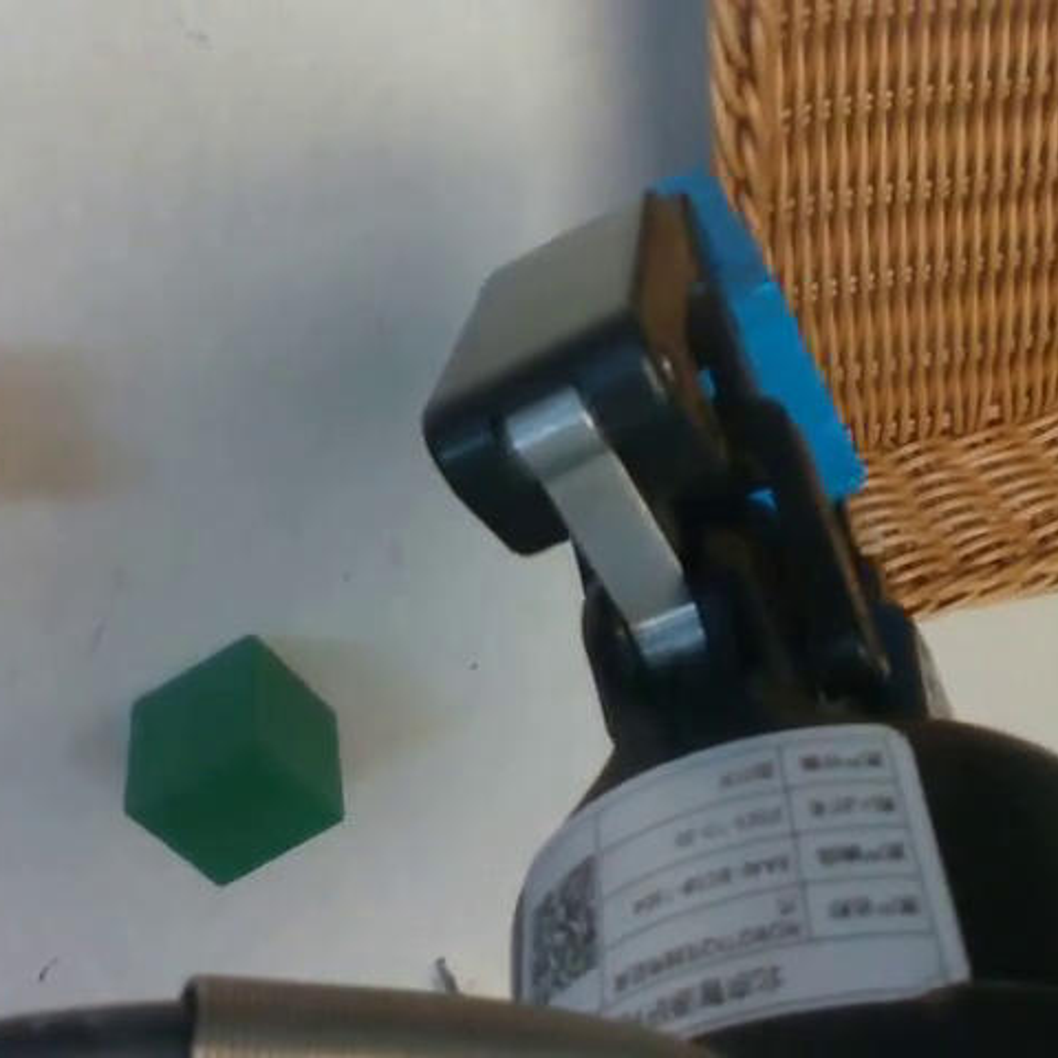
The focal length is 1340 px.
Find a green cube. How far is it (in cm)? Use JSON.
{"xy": [234, 743], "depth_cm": 41.3}
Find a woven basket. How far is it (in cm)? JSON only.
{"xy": [995, 197], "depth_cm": 38.1}
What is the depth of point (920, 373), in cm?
41.2
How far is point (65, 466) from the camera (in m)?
0.396
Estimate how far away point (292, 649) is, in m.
0.455
